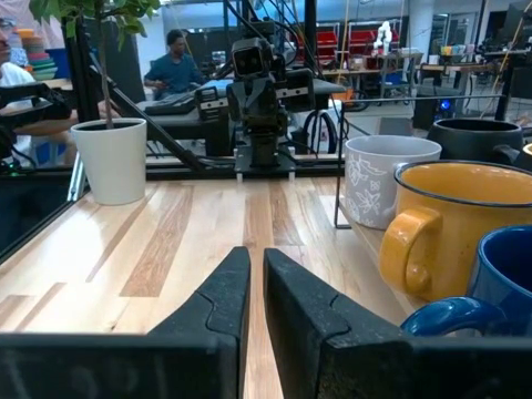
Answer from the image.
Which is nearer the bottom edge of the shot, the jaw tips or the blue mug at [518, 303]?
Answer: the blue mug at [518, 303]
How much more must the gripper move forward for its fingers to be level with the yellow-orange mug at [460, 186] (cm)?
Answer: 21.0 cm
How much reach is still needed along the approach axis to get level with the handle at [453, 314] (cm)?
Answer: 5.7 cm
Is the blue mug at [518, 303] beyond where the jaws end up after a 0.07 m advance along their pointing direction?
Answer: no
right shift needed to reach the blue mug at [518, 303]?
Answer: yes
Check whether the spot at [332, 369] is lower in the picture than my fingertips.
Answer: yes
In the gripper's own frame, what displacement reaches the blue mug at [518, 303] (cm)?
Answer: right: 13.8 cm, down: 5.5 cm, forward: 5.4 cm
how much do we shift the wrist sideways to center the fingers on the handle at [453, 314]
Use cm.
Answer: right: 10.9 cm
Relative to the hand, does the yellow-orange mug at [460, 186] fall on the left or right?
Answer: right
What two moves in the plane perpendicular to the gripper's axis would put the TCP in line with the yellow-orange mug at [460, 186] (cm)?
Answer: right: 20.3 cm, down: 4.5 cm
